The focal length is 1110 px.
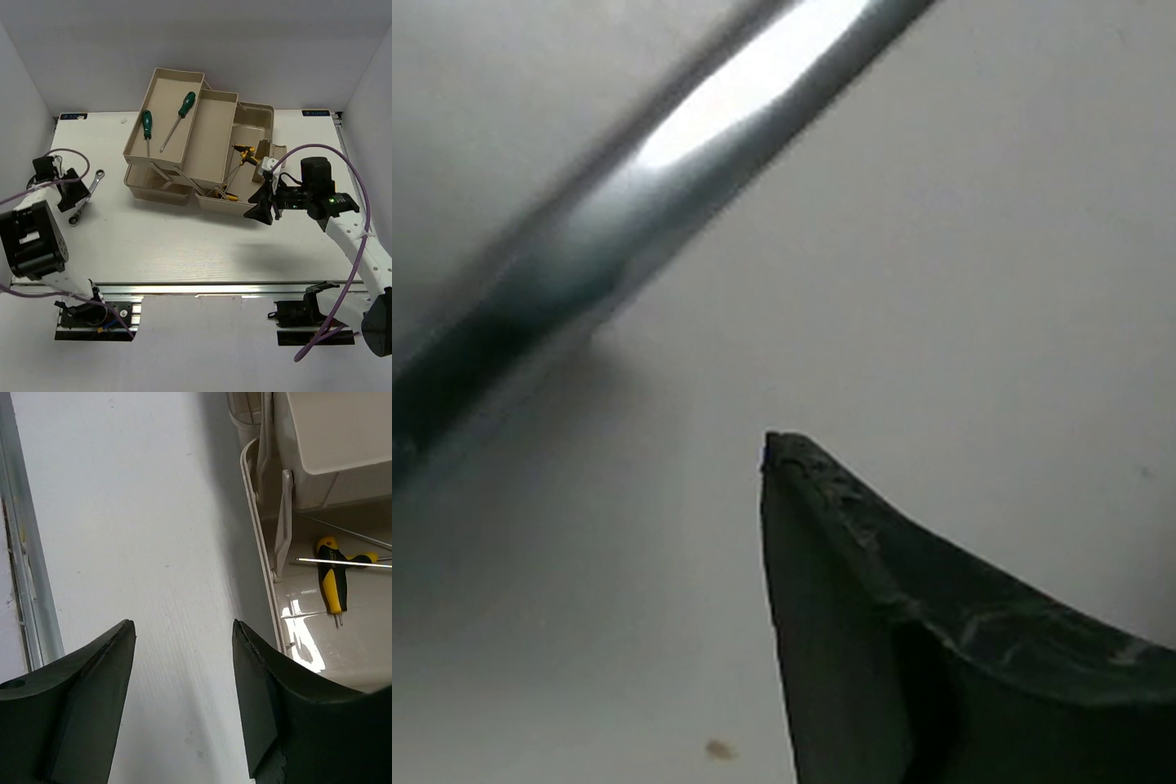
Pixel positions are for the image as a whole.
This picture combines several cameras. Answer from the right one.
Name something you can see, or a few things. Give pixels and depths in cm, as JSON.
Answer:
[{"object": "wrench", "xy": [812, 28], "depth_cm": 16.7}]

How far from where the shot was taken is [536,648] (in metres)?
0.195

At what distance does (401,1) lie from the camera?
144 mm

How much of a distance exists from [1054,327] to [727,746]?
0.102 meters

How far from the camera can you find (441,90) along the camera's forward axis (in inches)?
5.95

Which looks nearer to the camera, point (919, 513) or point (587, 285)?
point (587, 285)

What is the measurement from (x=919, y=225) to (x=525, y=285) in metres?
0.068

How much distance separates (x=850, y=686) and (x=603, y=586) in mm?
103

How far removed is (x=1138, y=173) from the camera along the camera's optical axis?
206mm

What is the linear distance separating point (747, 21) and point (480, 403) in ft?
0.236

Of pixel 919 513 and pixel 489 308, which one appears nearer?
pixel 489 308

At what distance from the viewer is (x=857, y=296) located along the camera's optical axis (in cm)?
19.3

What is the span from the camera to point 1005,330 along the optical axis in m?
0.208

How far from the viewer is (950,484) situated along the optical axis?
217 millimetres

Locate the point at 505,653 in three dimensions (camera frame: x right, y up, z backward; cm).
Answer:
(-4.9, -4.6, -19.3)

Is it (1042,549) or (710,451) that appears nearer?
(710,451)

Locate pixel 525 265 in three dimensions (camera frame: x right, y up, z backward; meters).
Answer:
(-0.039, 0.019, -0.164)

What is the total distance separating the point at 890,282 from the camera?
19.4 cm
